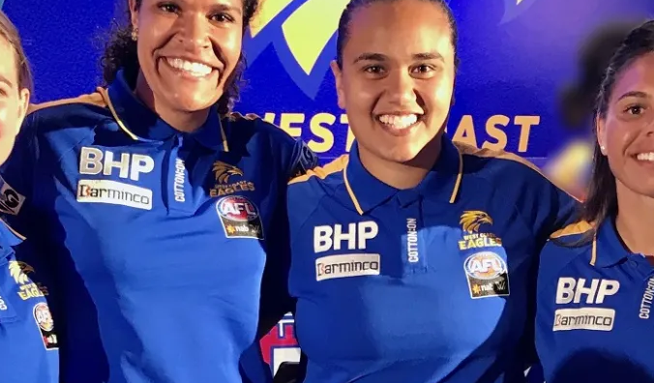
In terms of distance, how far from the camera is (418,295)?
2047 mm

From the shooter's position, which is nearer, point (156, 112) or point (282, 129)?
point (156, 112)

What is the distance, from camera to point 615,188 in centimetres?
217

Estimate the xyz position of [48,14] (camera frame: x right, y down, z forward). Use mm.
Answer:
(-1019, -649, 2941)

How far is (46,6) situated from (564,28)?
1.92 metres

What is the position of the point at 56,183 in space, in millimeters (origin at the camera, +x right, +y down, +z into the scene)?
(-744, -24, 2226)

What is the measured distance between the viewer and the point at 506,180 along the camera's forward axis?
2235 millimetres

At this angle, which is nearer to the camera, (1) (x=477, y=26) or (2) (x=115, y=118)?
(2) (x=115, y=118)

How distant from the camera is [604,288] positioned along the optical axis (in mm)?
2035

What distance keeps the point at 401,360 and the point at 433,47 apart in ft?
2.70

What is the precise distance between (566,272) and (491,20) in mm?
1194

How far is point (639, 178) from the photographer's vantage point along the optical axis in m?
1.99

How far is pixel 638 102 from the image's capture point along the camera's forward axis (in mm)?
2005

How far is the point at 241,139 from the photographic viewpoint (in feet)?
8.03

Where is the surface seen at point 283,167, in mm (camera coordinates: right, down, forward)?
(-133, -74, 2476)

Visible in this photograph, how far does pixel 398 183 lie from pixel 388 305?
352mm

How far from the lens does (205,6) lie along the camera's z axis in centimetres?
224

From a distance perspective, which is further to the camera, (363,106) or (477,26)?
(477,26)

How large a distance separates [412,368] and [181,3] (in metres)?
1.18

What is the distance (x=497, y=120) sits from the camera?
9.80 feet

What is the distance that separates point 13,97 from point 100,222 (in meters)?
0.41
